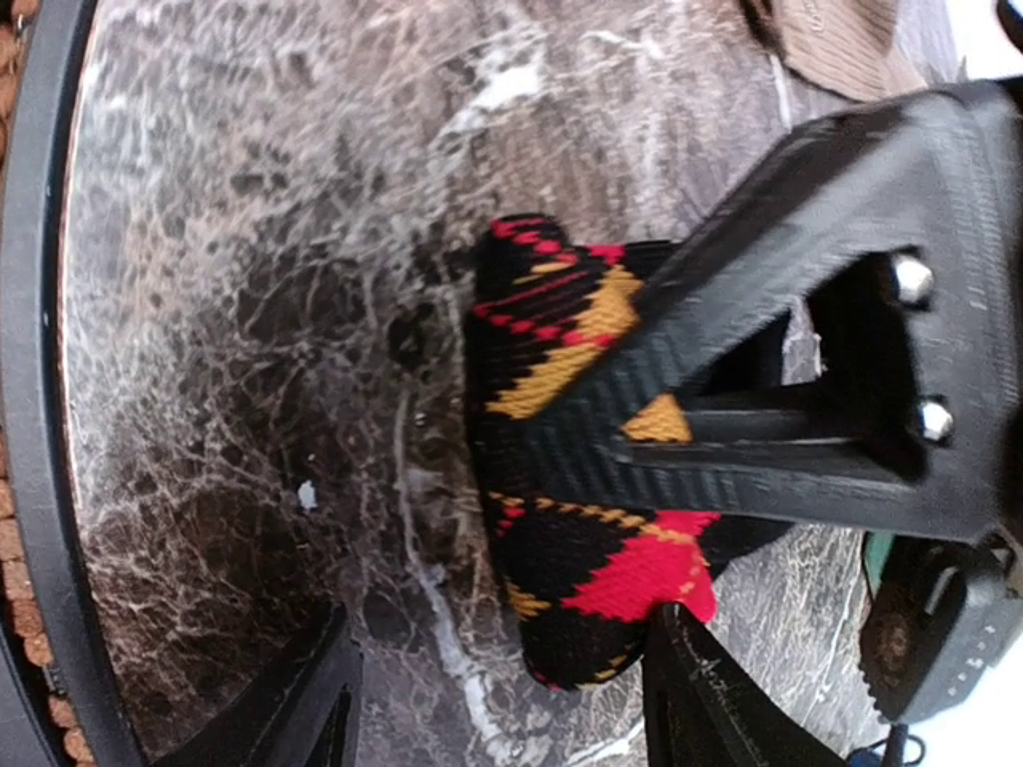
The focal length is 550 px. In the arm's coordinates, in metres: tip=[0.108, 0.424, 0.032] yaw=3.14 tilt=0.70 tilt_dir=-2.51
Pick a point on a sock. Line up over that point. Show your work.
Sock: pixel (593, 552)
Going straight down, the gripper lands at: (445, 620)
Gap right in the image ≈ 0.012 m
Gap up in the image ≈ 0.023 m
Image right, in the arm's axes = (cos(yaw), sin(yaw)) = (cos(3.14), sin(3.14)) = (-1.000, 0.002)
Image up, in the arm's axes = (-sin(yaw), cos(yaw)) = (-0.002, -1.000)
Move = gap right × image right + gap up × image up = 0.012 × (-1.000, 0.002) + 0.023 × (-0.002, -1.000) = (-0.012, -0.023) m
Target = tip + move = (0.108, 0.424) + (-0.012, -0.023) = (0.096, 0.401) m
Length of the move = √((-0.012)² + (-0.023)²) = 0.026 m
Lined up before the move (within 0.02 m)? 0.026 ≥ 0.02, so no
